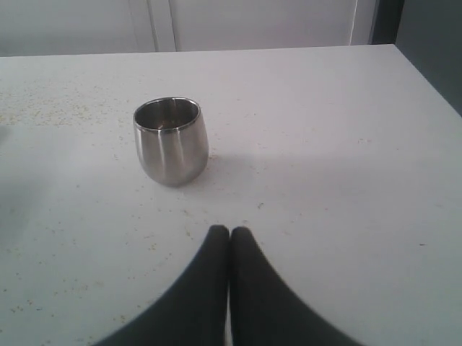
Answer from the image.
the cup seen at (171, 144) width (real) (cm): 7.4
